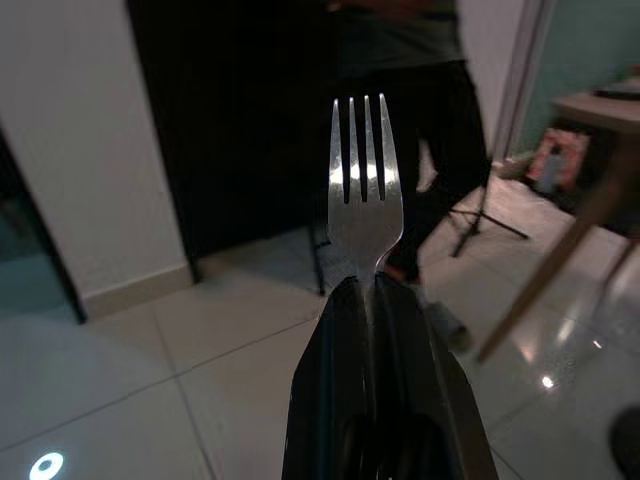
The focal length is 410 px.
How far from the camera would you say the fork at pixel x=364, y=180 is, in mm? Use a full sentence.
Relative to the camera, the fork at pixel x=364, y=180 sits at a depth of 122 millimeters.
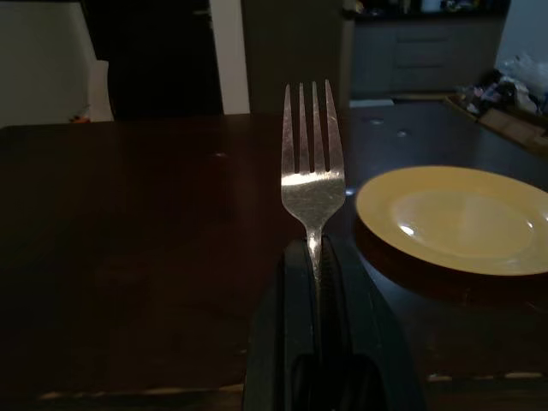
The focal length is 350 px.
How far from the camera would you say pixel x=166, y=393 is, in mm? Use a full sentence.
Relative to the camera, pixel x=166, y=393 sits at a depth of 226 millimeters.
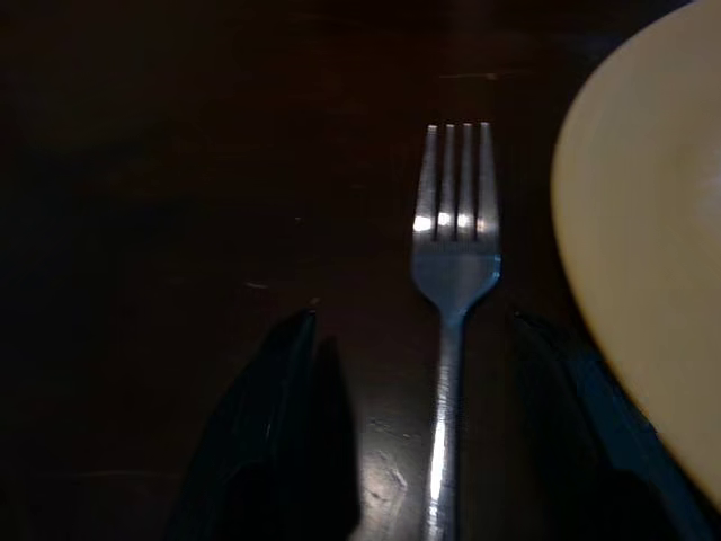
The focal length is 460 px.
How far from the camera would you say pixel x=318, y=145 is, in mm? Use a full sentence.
Relative to the camera, pixel x=318, y=145 sits at a depth of 158 millimeters.
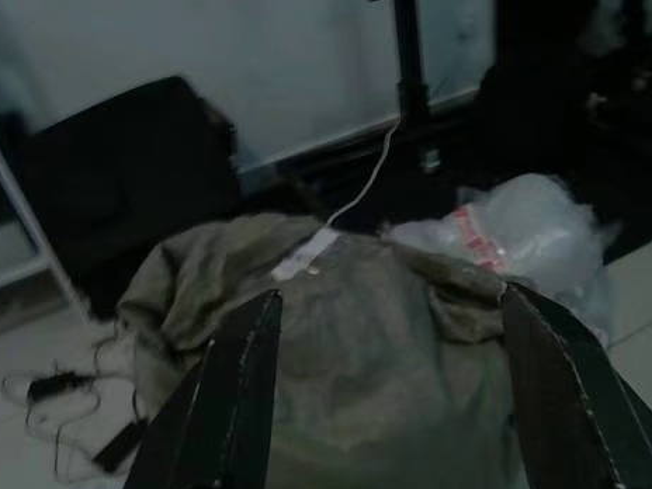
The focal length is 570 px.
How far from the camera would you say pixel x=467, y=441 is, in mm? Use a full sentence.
Relative to the camera, pixel x=467, y=441 sits at a depth of 712 millimeters.
